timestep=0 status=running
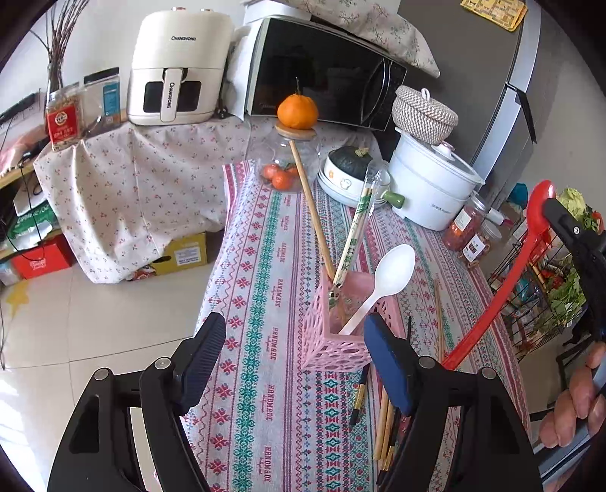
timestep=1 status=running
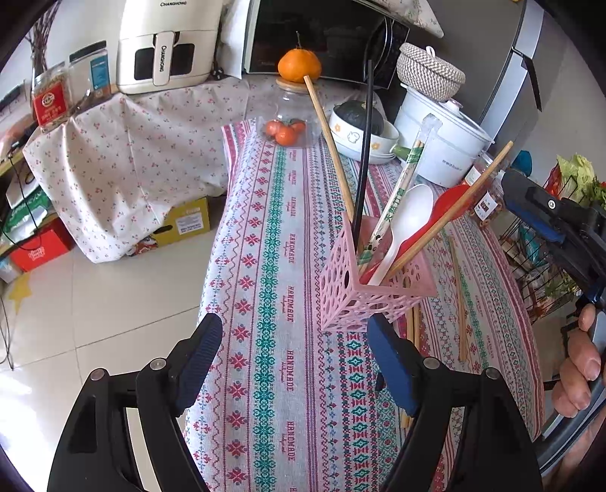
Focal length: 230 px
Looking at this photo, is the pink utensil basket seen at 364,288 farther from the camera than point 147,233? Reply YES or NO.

NO

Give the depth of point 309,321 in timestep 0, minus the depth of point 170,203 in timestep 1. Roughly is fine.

-23cm

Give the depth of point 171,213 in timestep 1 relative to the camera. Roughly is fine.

~53cm

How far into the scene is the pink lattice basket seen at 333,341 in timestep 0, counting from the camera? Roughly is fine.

~17cm

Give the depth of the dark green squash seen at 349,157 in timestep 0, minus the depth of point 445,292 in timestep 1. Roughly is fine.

14cm

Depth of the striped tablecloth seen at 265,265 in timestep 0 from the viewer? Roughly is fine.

~33cm

